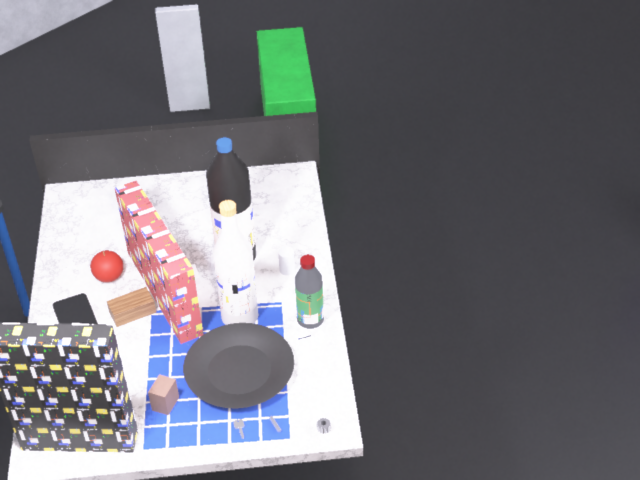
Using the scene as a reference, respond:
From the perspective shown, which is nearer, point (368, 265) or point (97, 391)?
point (97, 391)

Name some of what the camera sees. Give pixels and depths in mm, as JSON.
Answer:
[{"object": "block", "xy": [163, 394], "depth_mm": 1957}]

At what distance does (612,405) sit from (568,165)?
1.100 metres

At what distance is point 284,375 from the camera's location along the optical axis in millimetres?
2034

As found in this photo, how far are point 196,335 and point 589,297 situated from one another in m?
1.667

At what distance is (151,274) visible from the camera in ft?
7.040

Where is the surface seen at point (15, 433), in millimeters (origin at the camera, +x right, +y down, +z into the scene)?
(-549, 349, 1903)

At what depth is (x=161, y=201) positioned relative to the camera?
2443 millimetres

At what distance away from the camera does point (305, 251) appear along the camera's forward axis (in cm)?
230.9

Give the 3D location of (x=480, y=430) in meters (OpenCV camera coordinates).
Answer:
(0.457, 0.542, 3.002)

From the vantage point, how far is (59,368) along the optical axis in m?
1.772

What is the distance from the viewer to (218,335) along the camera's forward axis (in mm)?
2115

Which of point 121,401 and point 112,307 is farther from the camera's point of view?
point 112,307

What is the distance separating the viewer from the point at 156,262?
2053 millimetres

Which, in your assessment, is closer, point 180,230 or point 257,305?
point 257,305

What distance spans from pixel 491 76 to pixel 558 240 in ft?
3.223

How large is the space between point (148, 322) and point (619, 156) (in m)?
2.303

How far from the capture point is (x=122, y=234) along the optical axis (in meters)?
2.364
